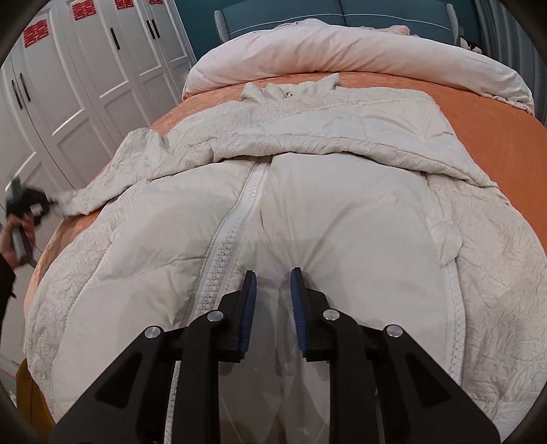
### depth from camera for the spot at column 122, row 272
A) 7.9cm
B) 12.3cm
B) 12.3cm

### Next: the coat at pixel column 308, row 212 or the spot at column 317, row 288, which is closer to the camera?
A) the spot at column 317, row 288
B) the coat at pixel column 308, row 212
A) the spot at column 317, row 288

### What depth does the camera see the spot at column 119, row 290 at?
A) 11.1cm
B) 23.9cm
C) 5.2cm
A) 11.1cm

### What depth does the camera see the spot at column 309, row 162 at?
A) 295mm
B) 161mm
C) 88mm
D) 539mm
B) 161mm

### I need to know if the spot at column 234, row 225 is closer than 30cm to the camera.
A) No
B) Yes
B) Yes

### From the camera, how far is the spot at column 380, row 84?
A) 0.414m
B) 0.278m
A) 0.414m

